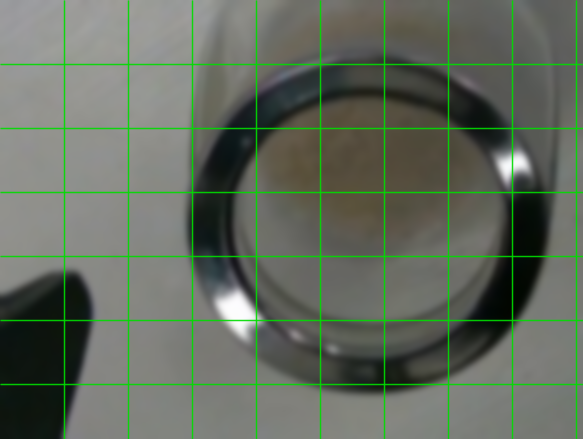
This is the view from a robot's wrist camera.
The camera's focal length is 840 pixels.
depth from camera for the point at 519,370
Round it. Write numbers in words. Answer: Twenty-seven centimetres.
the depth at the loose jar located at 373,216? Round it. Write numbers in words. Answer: Twenty-six centimetres.
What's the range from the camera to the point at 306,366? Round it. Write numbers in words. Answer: Seventeen centimetres.
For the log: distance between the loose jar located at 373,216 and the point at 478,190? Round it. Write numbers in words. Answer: Three centimetres.
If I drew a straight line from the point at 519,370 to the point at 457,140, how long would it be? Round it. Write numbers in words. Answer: Eight centimetres.
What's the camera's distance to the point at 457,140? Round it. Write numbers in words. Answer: Twenty-five centimetres.
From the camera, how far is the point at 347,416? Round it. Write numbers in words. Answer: Twenty-eight centimetres.
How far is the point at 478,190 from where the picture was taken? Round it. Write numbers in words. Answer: Twenty-five centimetres.
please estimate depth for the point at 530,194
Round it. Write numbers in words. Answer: Fifteen centimetres.
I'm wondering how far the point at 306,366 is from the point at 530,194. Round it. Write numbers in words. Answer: Five centimetres.
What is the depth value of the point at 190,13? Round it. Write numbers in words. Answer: Twenty-five centimetres.
